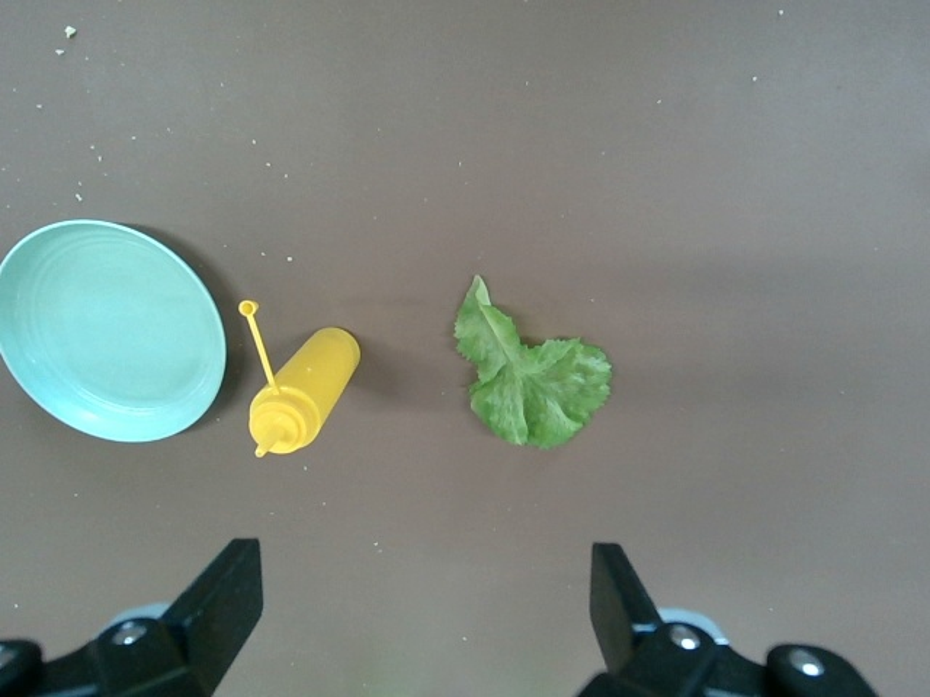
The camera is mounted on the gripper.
If you extend the line from the yellow plastic squeeze bottle at <288, 410> through the lettuce leaf beyond the lettuce leaf, does it keep heading left or right horizontally?
right

If a robot misplaced the lettuce leaf onto the yellow plastic squeeze bottle at <288, 410>'s location, which direction in the image fixes it, left or right?
right

